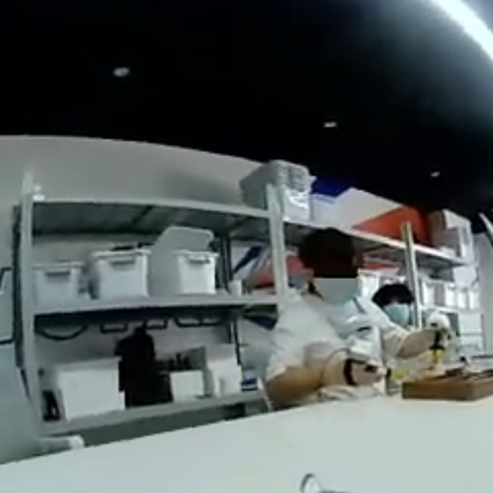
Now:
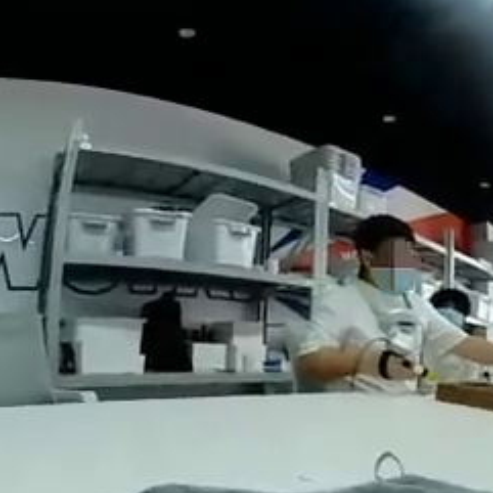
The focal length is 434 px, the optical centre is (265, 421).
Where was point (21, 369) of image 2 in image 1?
[7, 422]
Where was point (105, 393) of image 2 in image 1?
[91, 436]
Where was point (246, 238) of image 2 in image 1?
[206, 265]
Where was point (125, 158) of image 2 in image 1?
[79, 204]
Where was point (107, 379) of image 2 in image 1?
[92, 420]
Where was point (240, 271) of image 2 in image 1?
[204, 297]
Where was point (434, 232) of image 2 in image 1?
[391, 228]
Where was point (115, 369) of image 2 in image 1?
[98, 409]
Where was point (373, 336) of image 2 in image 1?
[334, 347]
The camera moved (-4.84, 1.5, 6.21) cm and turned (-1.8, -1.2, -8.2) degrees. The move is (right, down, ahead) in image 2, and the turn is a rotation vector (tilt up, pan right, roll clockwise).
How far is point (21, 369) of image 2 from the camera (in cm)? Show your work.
Same point in image 1: (7, 422)
Lens distortion: too large to triangulate
Depth ≈ 157.0 cm
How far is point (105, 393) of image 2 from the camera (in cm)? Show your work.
Same point in image 1: (91, 436)
Lens distortion: too large to triangulate
Depth ≈ 224.1 cm
